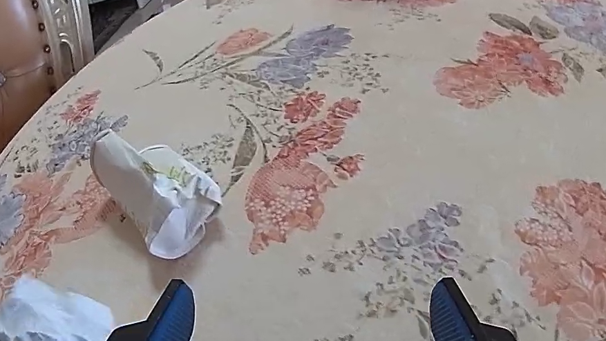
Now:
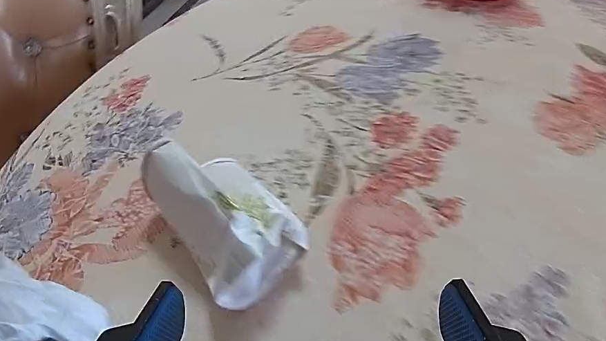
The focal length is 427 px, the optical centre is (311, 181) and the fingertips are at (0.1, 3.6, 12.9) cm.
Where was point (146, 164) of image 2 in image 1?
[92, 154]
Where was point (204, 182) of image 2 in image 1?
[135, 159]
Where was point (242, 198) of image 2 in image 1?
[168, 169]
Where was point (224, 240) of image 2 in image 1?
[151, 198]
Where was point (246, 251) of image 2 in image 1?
[166, 203]
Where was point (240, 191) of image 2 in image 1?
[168, 165]
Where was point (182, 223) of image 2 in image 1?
[124, 197]
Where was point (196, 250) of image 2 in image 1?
[136, 216]
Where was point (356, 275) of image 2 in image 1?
[267, 224]
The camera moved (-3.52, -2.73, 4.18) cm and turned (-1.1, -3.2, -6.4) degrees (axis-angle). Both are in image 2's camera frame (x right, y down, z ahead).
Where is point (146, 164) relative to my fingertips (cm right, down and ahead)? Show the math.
Match in image 1: (92, 154)
Lens distortion: too large to triangulate
Estimated depth: about 20.0 cm
Right of the camera: about -8.2 cm
Down from the camera: about -0.9 cm
Offset = (right, down, depth) - fingertips = (-8.2, -0.9, 20.0) - (0.1, 3.6, 12.9) = (-8.3, -4.5, 7.1) cm
If I closed now, would that point be between the fingertips? no
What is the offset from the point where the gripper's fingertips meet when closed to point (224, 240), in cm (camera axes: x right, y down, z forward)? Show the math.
Match in image 1: (151, 198)
Lens distortion: small
With the camera's turn undone = (151, 198) rotated by (1.1, 3.2, 6.4) degrees = (177, 173)
Shift in y = 173 - 240 = -67 px
Pixels from centre = 173 - 181 = -8 px
Depth = (focal length * move down - pixels from centre * move ahead) / shift = (427 * (-2.73) - (-8) * 4.18) / (-67) = (-1165.71 - (-33.44)) / (-67) = -1132.27 / (-67) = 16.9 cm
Right of the camera = (x - centre x) * depth / focal length = (224 - 311) * 16.9 / 427 = -3.4 cm
Down from the camera = (y - centre y) * depth / focal length = (240 - 181) * 16.9 / 427 = 2.3 cm
Offset = (right, down, depth) - fingertips = (-3.4, 2.3, 16.9) - (0.1, 3.6, 12.9) = (-3.5, -1.3, 4.0) cm
If I closed now, would that point be between the fingertips? no
